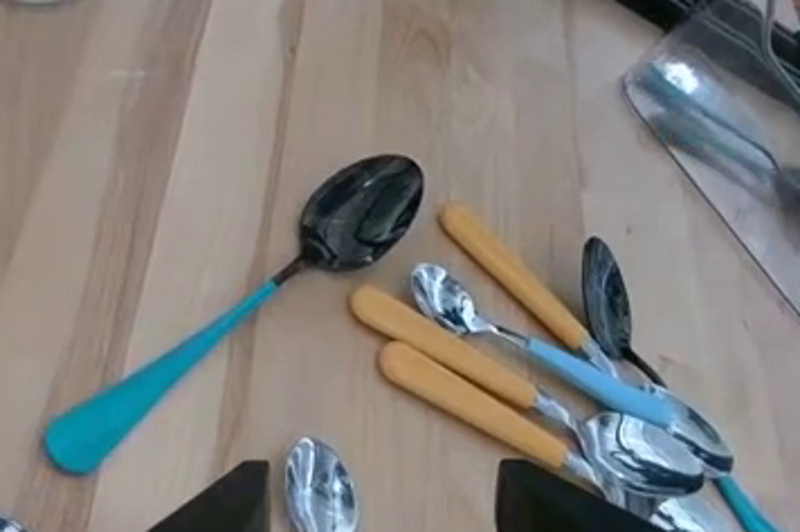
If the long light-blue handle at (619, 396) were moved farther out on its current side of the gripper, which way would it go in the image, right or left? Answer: right
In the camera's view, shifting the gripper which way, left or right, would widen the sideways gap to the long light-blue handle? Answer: left
